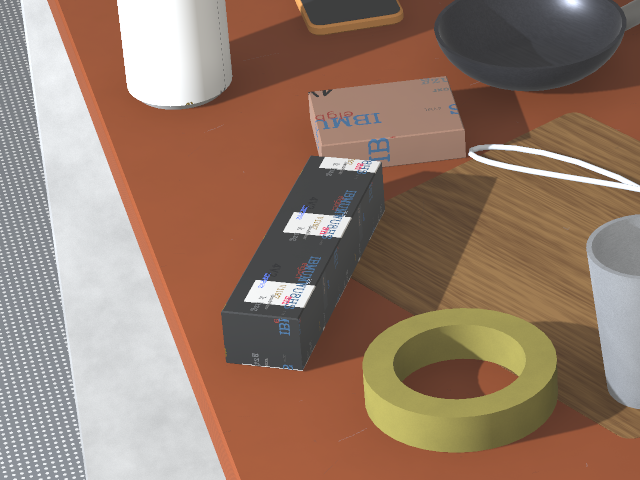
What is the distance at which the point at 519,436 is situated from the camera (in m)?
1.58

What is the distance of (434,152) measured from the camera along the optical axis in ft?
6.07

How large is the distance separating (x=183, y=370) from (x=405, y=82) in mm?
635

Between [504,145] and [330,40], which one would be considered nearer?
[504,145]

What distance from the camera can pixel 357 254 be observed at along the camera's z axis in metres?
1.75

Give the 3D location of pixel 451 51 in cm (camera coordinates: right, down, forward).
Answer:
(8.9, -12.8, 190.8)

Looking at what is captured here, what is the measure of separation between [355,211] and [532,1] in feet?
1.06

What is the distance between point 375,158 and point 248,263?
136 millimetres

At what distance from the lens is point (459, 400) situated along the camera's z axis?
1576 mm

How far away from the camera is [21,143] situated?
3773 millimetres

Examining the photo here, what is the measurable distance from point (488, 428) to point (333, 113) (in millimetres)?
368

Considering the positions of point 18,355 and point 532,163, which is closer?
point 532,163

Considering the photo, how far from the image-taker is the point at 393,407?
1577 millimetres

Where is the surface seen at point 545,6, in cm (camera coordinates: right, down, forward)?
(15.9, -16.5, 198.8)

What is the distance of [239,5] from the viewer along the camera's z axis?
206.7 centimetres

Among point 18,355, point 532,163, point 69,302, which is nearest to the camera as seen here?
point 532,163

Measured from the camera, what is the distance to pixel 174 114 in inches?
76.07
